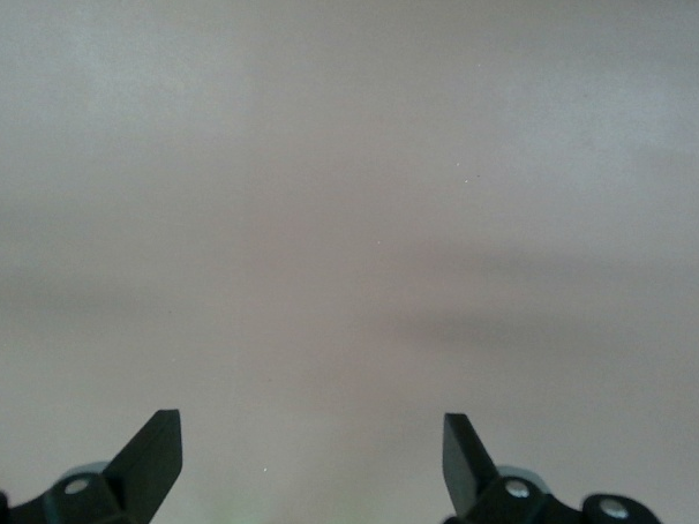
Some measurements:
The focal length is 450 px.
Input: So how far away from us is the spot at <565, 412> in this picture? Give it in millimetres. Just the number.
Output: 622
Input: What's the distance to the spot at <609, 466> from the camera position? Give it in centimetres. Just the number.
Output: 64.4
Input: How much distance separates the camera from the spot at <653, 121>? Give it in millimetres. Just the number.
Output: 529
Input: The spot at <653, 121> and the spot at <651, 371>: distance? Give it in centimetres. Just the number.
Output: 33.1
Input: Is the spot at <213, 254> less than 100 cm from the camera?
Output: yes
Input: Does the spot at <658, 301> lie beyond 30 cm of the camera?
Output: yes
